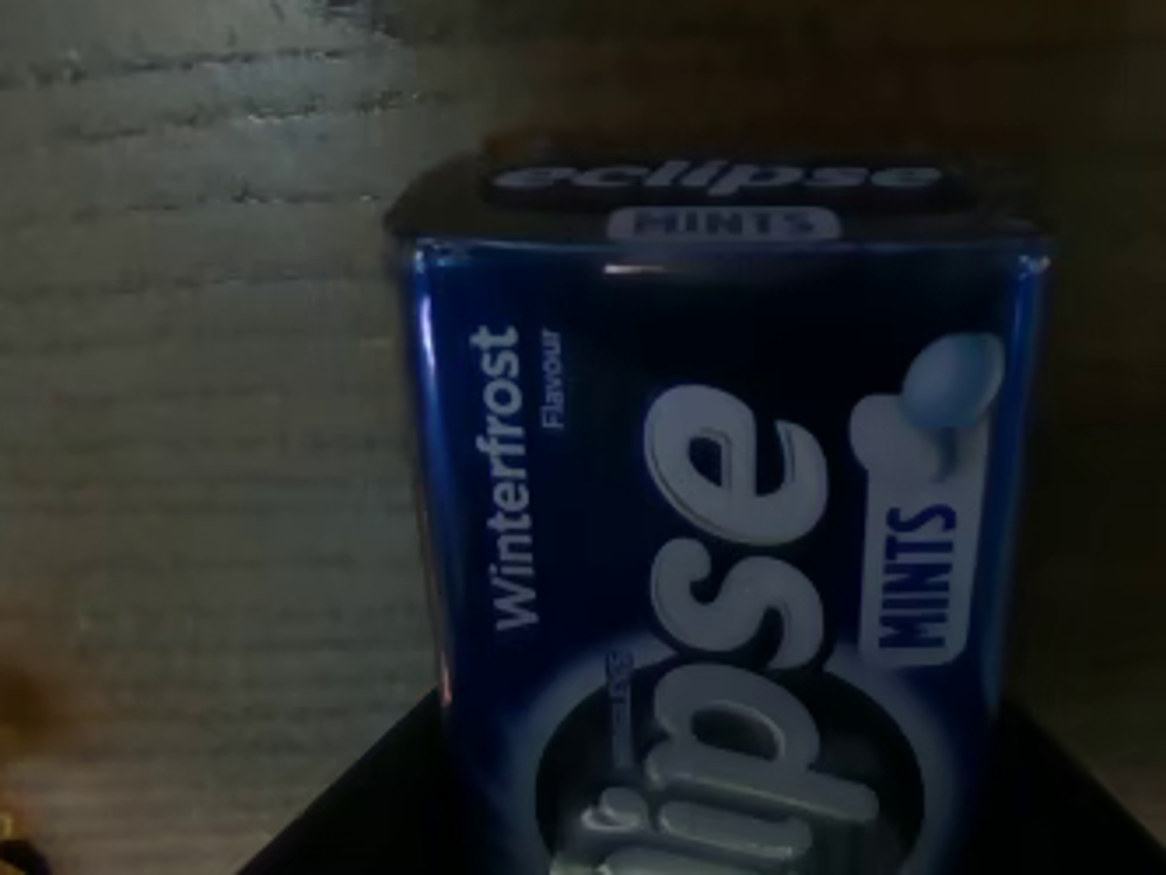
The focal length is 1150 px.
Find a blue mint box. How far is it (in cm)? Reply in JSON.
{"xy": [726, 505], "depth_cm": 6.7}
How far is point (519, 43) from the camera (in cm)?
8.4
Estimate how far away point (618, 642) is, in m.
0.070
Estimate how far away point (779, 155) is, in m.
0.085
